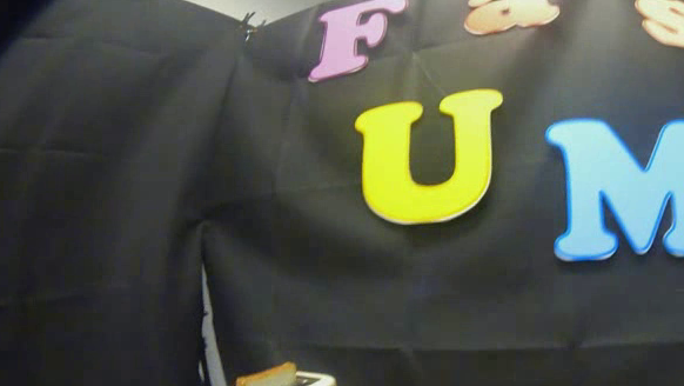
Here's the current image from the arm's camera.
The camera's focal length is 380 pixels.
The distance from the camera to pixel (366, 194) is 0.807 m.
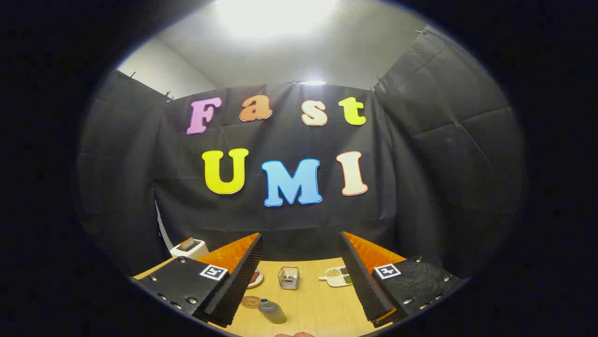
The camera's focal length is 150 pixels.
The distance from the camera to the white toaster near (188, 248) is 0.479 m.
